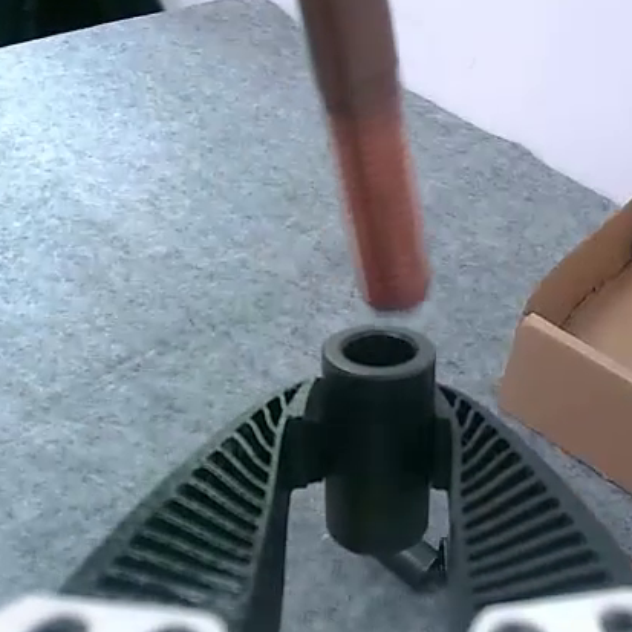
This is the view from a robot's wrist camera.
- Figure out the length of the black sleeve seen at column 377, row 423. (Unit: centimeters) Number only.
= 4.3
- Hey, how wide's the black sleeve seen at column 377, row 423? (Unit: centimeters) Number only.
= 2.3
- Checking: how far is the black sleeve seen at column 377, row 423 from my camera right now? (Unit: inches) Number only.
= 4.7
